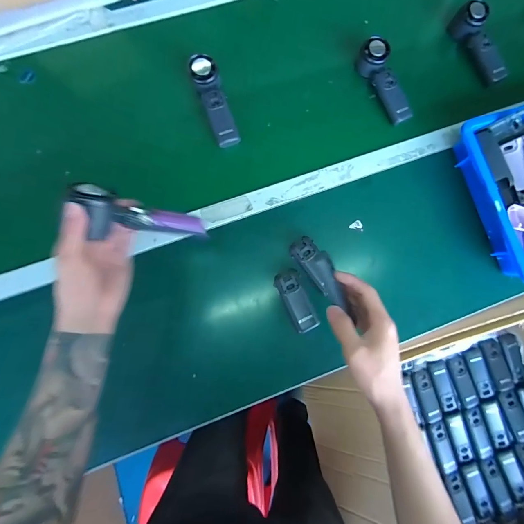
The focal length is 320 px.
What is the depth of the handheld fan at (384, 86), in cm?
61.9
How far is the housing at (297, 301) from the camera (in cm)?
54.3
